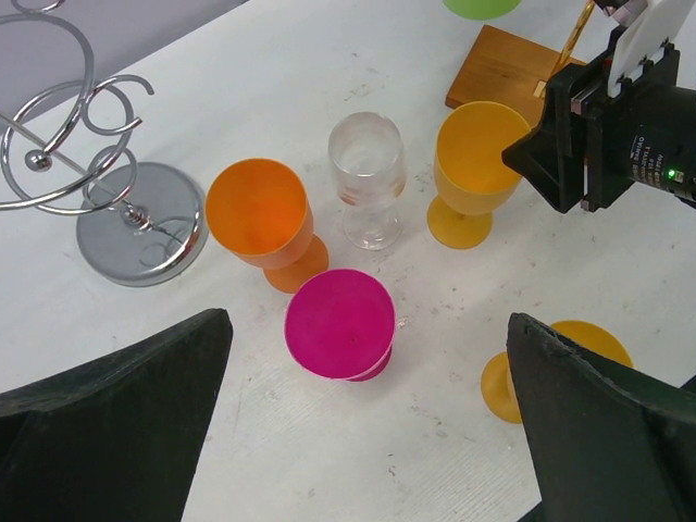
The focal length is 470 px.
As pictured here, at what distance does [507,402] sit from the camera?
0.453 m

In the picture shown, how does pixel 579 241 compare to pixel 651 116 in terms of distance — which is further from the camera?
pixel 579 241

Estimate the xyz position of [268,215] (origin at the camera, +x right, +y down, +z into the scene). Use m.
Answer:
(-0.071, -0.040, 0.432)

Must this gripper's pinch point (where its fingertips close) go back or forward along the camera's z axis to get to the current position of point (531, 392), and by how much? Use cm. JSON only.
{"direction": "back", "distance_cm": 3.0}

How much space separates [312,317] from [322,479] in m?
0.210

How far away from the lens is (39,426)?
7.1 centimetres

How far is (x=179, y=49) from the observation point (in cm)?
63.3

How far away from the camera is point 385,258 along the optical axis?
533 mm

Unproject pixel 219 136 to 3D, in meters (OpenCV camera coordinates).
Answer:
(-0.157, -0.153, 0.593)

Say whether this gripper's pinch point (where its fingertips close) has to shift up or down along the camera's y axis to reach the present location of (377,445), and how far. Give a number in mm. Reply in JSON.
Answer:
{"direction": "down", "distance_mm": 170}

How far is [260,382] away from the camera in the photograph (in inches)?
19.96

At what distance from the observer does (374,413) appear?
488 mm

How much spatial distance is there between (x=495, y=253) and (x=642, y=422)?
0.473m

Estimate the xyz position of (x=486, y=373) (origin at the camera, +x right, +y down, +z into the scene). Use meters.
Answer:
(0.147, 0.119, 0.487)

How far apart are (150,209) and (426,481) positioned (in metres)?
0.423

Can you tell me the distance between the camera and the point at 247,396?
504 millimetres

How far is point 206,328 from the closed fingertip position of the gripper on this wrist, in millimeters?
48

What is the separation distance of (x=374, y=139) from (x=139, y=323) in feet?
1.117

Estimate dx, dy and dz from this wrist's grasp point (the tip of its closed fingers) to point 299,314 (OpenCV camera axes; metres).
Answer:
(-0.042, 0.022, 0.211)

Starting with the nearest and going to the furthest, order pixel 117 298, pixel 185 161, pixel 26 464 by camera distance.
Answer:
pixel 26 464 → pixel 117 298 → pixel 185 161

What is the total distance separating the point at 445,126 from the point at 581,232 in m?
0.243

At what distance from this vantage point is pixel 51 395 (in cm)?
8.3

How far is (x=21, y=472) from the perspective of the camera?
0.221 feet

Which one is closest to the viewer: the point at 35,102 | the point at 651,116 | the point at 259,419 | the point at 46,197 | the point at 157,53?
the point at 651,116

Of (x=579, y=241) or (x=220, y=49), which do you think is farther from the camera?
(x=220, y=49)

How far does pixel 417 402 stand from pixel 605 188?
0.293 metres
